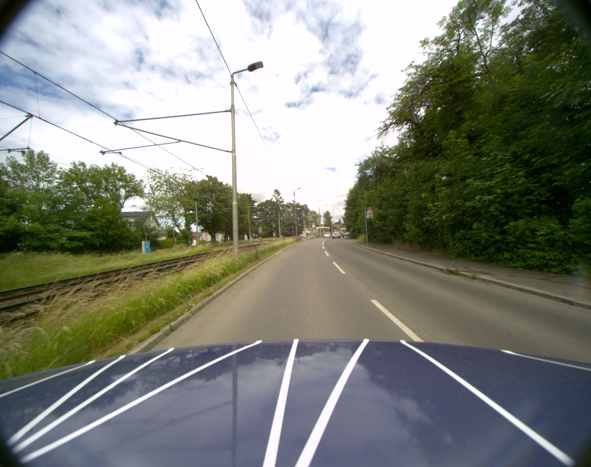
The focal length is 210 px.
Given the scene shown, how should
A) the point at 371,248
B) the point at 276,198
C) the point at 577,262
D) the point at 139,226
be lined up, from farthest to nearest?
the point at 276,198, the point at 139,226, the point at 371,248, the point at 577,262

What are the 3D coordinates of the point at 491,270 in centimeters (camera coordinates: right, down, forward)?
(683, 121, 728)

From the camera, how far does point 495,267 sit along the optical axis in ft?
24.6

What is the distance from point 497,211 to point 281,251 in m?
13.7

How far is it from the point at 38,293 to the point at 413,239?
1829cm

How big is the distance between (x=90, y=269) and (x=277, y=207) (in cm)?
6365

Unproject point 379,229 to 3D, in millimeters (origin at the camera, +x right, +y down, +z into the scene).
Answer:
(7700, -555, 19371)

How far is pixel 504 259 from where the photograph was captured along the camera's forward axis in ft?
24.1

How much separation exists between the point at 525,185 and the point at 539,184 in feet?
3.20

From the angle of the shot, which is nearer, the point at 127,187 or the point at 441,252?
the point at 441,252

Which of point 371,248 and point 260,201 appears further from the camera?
point 260,201

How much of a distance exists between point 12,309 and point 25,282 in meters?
8.37

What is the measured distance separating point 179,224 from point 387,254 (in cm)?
2654

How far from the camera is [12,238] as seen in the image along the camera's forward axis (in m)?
24.5

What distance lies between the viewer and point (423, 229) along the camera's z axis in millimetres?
12188

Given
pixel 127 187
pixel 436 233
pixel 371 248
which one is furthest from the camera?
pixel 127 187

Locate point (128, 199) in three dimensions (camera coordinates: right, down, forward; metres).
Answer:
(-35.35, -7.66, 43.70)

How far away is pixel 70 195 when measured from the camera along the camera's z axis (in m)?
27.4

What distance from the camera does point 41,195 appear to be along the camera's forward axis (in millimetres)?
25291

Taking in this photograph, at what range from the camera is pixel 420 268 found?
28.9 feet

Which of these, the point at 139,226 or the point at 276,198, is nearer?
the point at 139,226

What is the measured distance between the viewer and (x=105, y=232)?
1189 inches

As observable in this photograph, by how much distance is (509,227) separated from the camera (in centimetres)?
645
